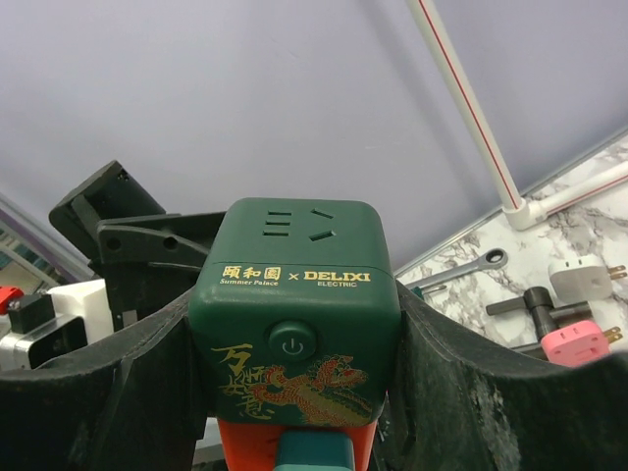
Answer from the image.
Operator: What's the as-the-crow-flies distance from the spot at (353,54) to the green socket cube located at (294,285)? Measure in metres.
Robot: Around 0.531 metres, point to point.
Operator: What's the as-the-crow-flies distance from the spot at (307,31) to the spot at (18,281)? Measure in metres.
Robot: Around 2.329 metres, point to point.
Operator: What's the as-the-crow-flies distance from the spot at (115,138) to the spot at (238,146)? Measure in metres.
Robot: Around 0.181 metres, point to point.
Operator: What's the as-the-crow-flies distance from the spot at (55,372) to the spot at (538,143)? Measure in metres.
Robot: Around 0.752 metres, point to point.
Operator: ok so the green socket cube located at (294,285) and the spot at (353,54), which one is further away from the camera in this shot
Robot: It would be the spot at (353,54).
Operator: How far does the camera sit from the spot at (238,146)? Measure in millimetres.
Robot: Approximately 592 millimetres.
